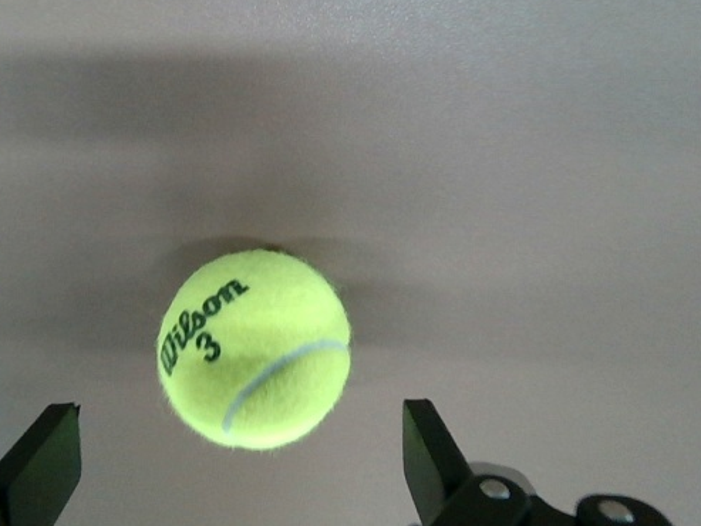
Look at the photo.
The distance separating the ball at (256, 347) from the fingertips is 1.9 centimeters.
